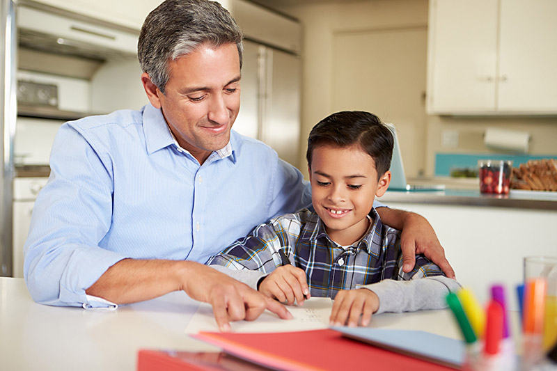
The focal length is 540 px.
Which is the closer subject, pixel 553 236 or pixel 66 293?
pixel 66 293

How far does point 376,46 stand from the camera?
5160 millimetres

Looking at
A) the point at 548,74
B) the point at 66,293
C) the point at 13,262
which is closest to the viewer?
the point at 66,293

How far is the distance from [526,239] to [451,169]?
8.99 feet

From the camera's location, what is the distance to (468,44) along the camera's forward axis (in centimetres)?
411

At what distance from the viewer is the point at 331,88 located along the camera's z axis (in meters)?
5.38

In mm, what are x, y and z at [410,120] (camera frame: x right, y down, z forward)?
(1210, -594, 4992)

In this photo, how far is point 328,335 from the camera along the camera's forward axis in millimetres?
677

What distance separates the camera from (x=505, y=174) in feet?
7.18

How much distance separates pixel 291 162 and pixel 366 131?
13.0 ft

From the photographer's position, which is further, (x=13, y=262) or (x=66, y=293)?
(x=13, y=262)

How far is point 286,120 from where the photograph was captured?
5031 millimetres

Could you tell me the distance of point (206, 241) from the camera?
1256mm

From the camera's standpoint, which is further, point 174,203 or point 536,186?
point 536,186

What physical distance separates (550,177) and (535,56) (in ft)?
6.84

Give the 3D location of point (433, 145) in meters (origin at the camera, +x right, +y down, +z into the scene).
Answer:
(1.33, -0.35, 4.69)

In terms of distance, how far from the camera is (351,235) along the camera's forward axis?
1.34 metres

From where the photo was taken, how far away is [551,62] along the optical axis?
12.7ft

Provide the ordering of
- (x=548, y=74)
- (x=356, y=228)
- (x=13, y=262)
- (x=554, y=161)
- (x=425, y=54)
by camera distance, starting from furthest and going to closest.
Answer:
(x=425, y=54)
(x=548, y=74)
(x=13, y=262)
(x=554, y=161)
(x=356, y=228)

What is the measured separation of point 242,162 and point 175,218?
25 centimetres

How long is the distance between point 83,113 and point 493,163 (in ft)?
7.76

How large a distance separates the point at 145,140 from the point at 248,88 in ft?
10.8

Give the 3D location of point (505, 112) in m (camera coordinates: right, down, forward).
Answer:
(1.70, -0.55, 4.09)
